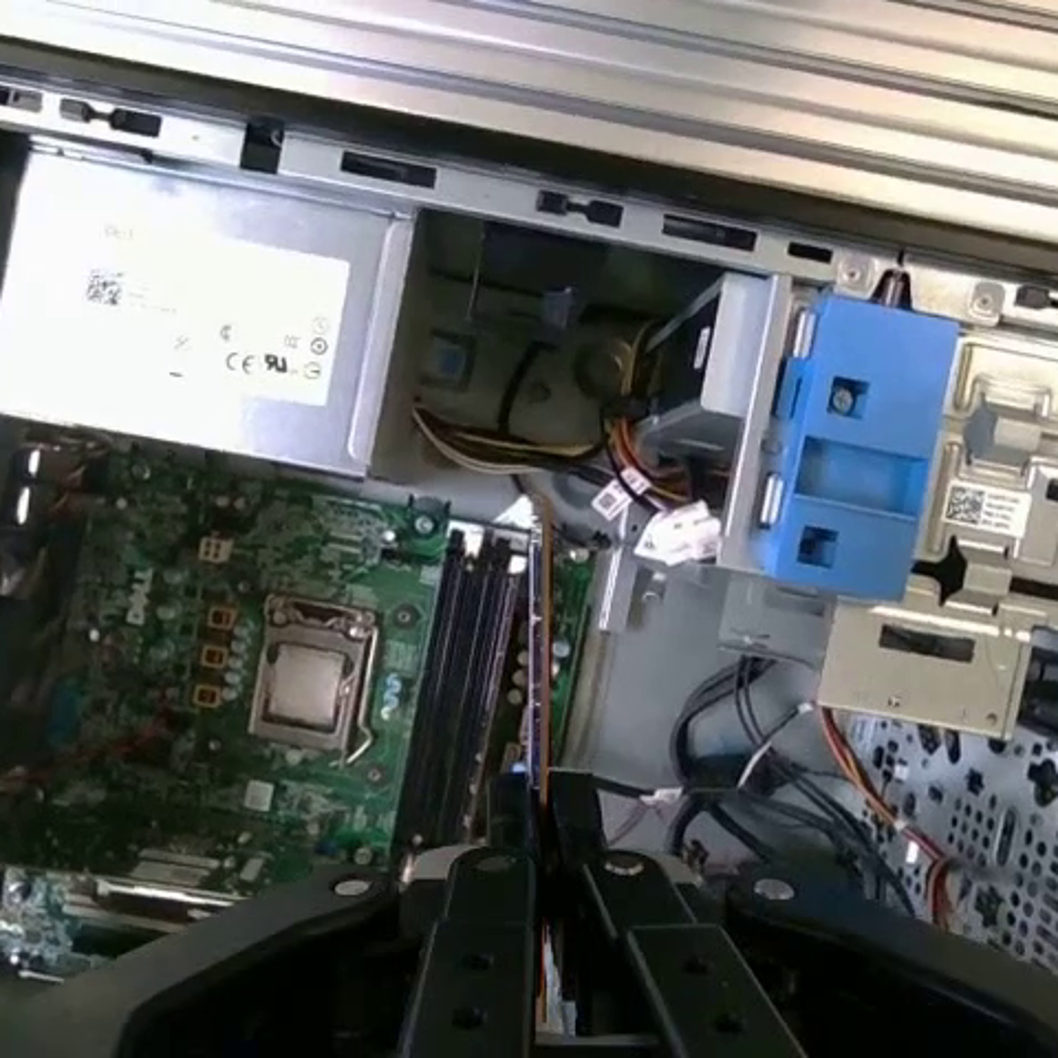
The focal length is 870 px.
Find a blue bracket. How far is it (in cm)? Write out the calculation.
Pixel: (858, 413)
Endpoints: (823, 588), (879, 305)
Size in the image = √((879 - 823)² + (588 - 305)²) = 288 px
Actual size ≈ 8.1 cm
Depth = focal length × actual size / size in the image = 870 × 8.1 / 288 = 24.5 cm
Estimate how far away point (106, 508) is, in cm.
39.5
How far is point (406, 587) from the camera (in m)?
0.40
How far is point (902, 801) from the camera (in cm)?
38.1
